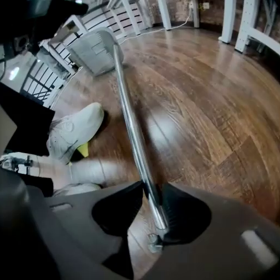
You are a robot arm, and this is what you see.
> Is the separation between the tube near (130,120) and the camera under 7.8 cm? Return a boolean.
false
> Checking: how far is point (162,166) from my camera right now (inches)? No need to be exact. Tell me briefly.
Along the camera's viewing axis, point (162,166) is 6 in out.
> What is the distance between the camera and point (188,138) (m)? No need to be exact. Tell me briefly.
Point (188,138) lies at roughly 0.13 m from the camera.
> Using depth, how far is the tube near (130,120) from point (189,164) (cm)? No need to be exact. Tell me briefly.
The actual distance between the tube near (130,120) and point (189,164) is close to 12 cm.
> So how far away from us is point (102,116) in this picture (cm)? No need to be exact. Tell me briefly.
Seen from the camera, point (102,116) lies at a depth of 22 cm.
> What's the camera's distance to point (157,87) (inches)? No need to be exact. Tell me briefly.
The depth of point (157,87) is 8 in.
